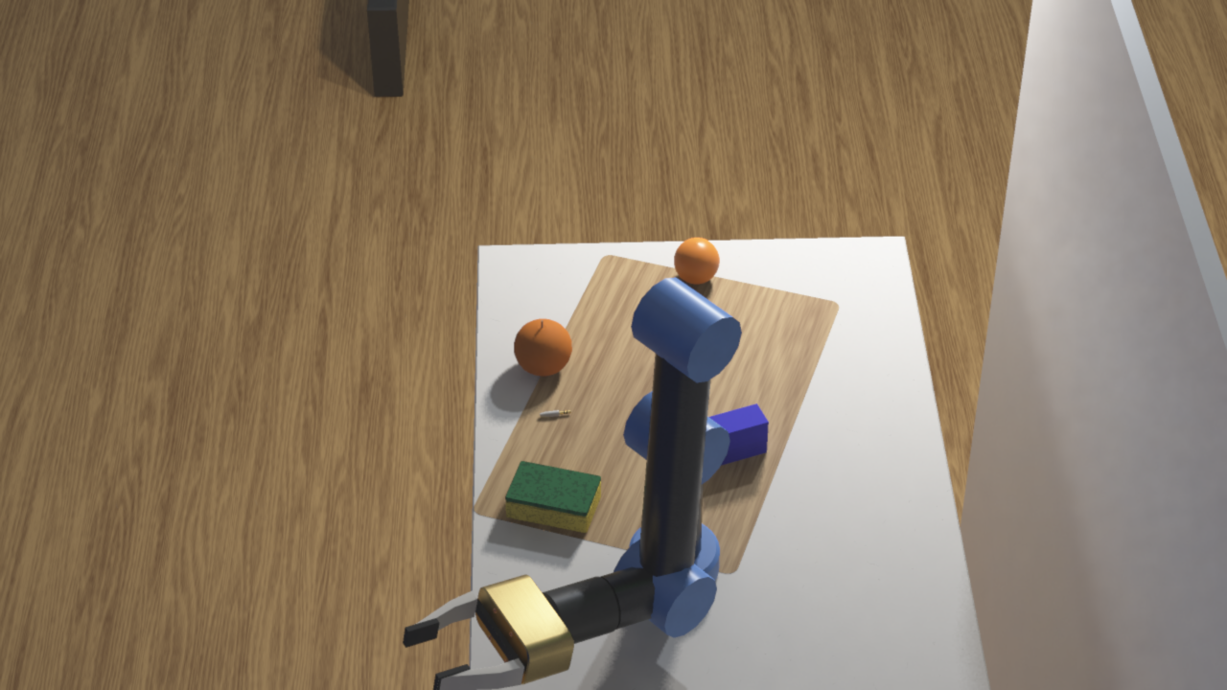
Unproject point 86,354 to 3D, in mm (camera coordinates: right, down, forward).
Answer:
(-918, 16, 4091)

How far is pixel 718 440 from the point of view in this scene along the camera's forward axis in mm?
2385

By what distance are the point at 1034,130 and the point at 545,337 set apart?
0.62 metres

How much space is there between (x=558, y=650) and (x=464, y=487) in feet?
5.12

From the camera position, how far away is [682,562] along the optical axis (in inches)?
93.80

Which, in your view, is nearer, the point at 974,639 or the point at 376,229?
the point at 974,639

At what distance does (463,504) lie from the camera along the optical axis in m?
3.82

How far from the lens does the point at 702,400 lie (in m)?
2.32

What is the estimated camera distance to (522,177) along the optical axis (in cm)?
445.4

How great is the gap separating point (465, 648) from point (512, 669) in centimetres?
133.0

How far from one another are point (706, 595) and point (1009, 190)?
2.548 feet

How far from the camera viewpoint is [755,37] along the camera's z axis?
4.79m

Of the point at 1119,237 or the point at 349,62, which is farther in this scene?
the point at 349,62

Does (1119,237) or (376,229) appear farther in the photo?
(376,229)

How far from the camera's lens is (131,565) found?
3.72 metres

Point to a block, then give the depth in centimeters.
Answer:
(744, 432), 263.4 centimeters

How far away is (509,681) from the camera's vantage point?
90.02 inches

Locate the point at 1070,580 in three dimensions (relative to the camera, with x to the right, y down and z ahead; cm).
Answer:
(50.6, 26.1, 260.2)
